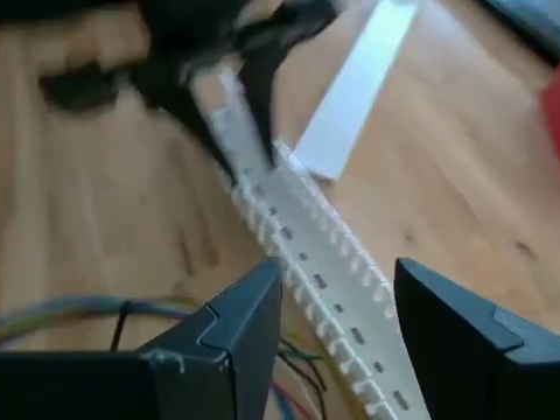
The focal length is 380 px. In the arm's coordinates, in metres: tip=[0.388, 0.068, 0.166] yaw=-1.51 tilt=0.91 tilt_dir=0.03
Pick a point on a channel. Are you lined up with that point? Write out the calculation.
Channel: at (306, 257)
Spot straight below the gripper: (311, 371)
Gap right in the picture ≈ -0.004 m
Gap up in the picture ≈ 0.084 m
Picture right, in the arm's axes = (cos(yaw), sin(yaw)) = (cos(-1.51), sin(-1.51)) = (0.061, -0.998)
Picture up, in the arm's axes = (-sin(yaw), cos(yaw)) = (0.998, 0.061)
Move = gap right × picture right + gap up × picture up = -0.004 × (0.061, -0.998) + 0.084 × (0.998, 0.061) = (0.084, 0.009) m
New position = tip + move = (0.388, 0.068) + (0.084, 0.009) = (0.472, 0.077) m
Distance to move = √(0.084² + 0.009²) = 0.084 m
Lined up (within 0.02 m)? 0.084 ≥ 0.02, so no
